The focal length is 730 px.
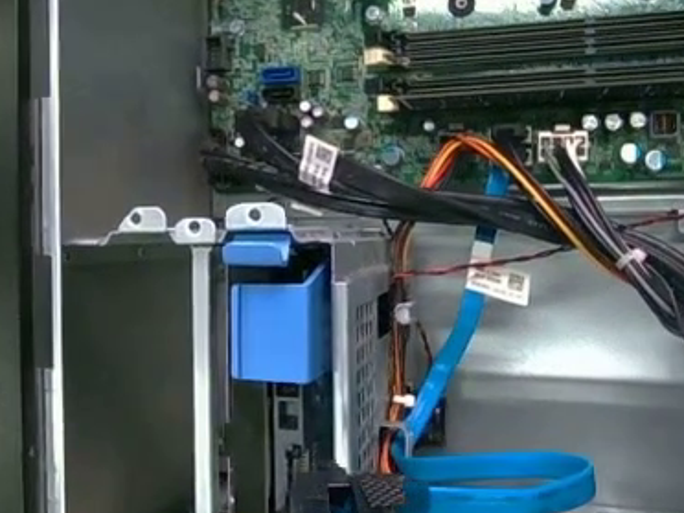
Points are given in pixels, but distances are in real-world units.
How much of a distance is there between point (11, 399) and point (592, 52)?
25.0 centimetres

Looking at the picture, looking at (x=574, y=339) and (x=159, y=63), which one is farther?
(x=574, y=339)

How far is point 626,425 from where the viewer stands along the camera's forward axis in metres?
0.328

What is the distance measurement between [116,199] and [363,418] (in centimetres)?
11.0

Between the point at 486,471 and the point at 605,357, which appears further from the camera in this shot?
the point at 605,357

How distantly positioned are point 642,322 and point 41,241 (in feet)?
0.821

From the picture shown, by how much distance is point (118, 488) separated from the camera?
0.263 metres

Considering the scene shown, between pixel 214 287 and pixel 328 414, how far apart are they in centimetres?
4.8

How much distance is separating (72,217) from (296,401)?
3.33 inches

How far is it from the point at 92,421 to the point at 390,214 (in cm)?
12.9

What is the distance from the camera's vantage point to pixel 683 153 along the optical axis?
0.300 meters

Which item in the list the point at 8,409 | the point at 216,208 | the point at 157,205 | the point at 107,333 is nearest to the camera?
the point at 8,409

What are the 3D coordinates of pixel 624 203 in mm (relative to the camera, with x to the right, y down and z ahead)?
(117, -22, 310)

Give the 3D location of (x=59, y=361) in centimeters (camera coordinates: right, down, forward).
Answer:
(-8.0, 3.0, 20.2)

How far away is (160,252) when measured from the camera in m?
0.308

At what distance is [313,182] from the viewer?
0.272 meters

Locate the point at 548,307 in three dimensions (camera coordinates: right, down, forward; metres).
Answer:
(0.092, 0.023, 0.334)

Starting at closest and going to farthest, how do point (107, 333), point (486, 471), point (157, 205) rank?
point (486, 471) → point (107, 333) → point (157, 205)

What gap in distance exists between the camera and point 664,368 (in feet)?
1.059

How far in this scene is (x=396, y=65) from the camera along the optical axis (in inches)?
12.42

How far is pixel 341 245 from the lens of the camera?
0.694 ft

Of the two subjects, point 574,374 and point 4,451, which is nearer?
point 4,451

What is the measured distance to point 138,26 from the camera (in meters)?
0.266
